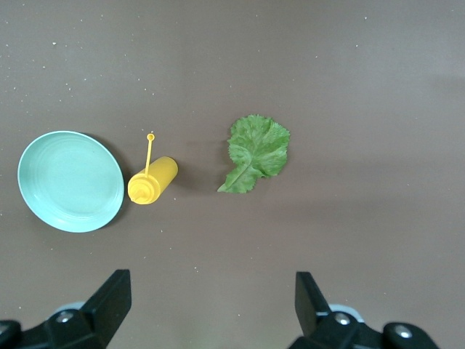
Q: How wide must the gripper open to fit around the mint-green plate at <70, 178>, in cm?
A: 19.8 cm.
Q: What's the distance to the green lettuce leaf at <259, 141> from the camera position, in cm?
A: 52.3 cm.
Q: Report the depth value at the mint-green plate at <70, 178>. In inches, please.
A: 21.4 in.
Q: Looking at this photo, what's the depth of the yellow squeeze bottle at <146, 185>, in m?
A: 0.397 m.
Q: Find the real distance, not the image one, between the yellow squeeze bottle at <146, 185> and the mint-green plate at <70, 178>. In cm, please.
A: 24.5 cm.
